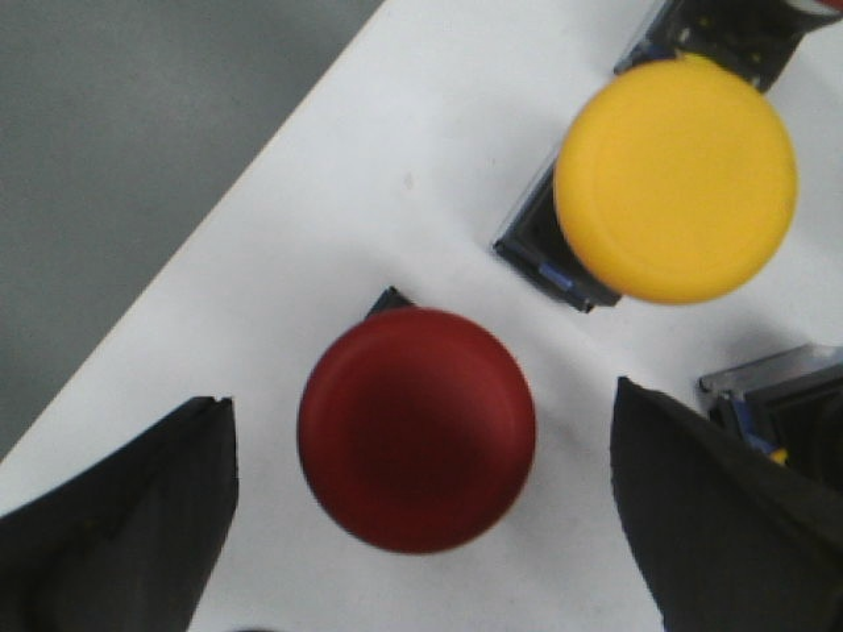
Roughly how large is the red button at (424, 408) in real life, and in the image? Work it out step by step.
Real size ≈ 3.8 cm
Edges: (378, 546), (455, 316)
Size in pixels = √((455 − 378)² + (546 − 316)²) = 243 px
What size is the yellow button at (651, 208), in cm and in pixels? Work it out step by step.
Real size ≈ 3.9 cm
Edges: (590, 270), (763, 97)
Size in pixels = √((763 − 590)² + (270 − 97)²) = 245 px
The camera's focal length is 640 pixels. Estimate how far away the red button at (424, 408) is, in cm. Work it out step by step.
Distance = focal length × real size / size in pixels = 640 × 3.8 / 243 = 10.0 cm
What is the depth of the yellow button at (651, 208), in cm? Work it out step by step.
Distance = focal length × real size / size in pixels = 640 × 3.9 / 245 = 10.2 cm
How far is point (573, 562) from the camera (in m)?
0.178
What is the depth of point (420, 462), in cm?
10.2
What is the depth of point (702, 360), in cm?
17.9
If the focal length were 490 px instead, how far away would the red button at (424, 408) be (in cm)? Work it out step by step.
Distance = focal length × real size / size in pixels = 490 × 3.8 / 243 = 7.7 cm
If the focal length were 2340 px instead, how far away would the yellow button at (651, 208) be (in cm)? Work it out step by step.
Distance = focal length × real size / size in pixels = 2340 × 3.9 / 245 = 37.2 cm
